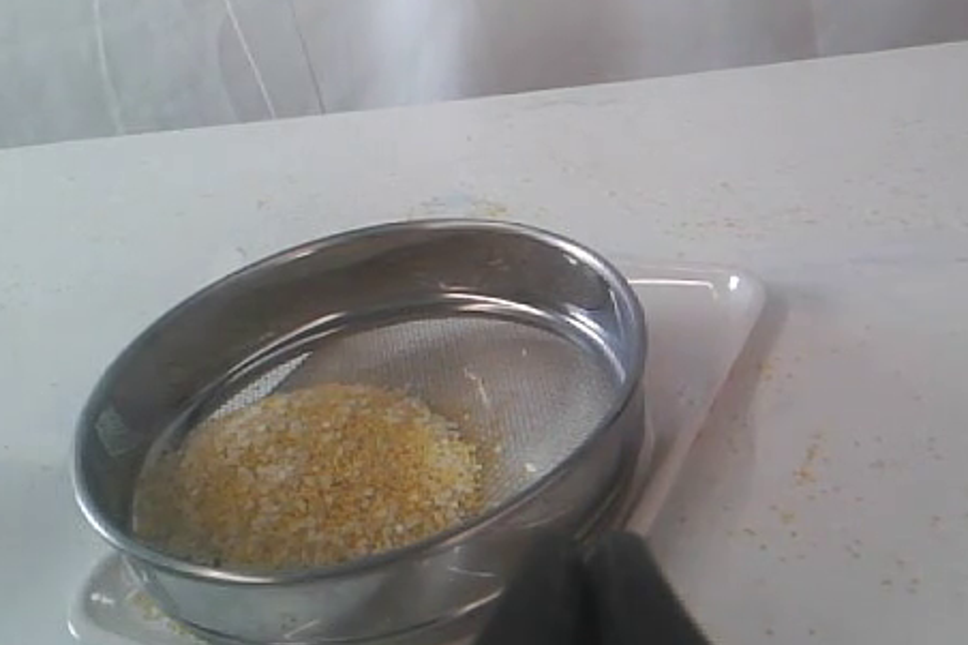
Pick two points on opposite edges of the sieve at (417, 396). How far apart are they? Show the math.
Real size ≈ 19.7 cm
Edges: (146, 593), (604, 261)
Size in the image = sqrt((604 - 146)^2 + (593 - 261)^2) = 566 px
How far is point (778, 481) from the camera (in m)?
0.372
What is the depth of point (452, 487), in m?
0.385
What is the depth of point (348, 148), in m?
0.713
